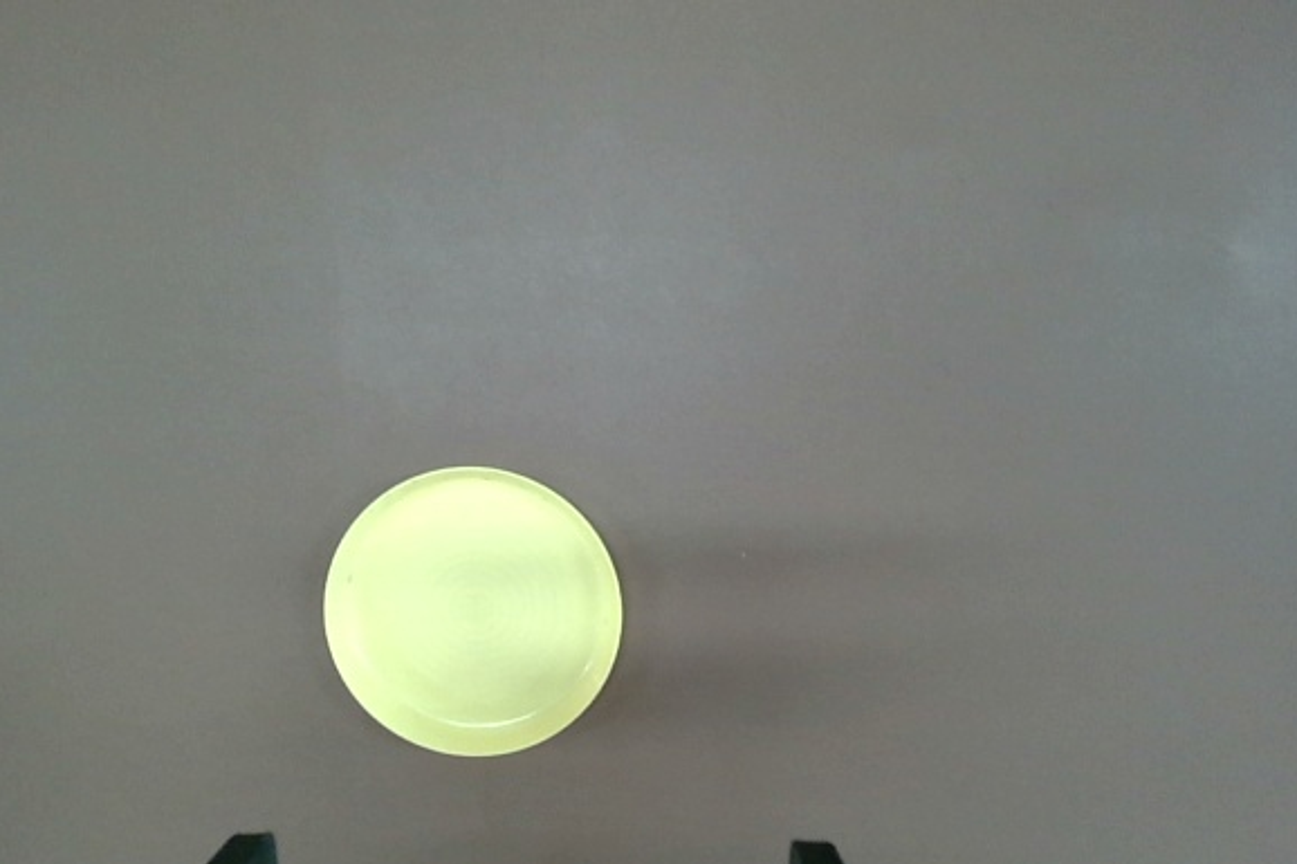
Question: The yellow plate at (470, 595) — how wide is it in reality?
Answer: Probably around 184 mm.

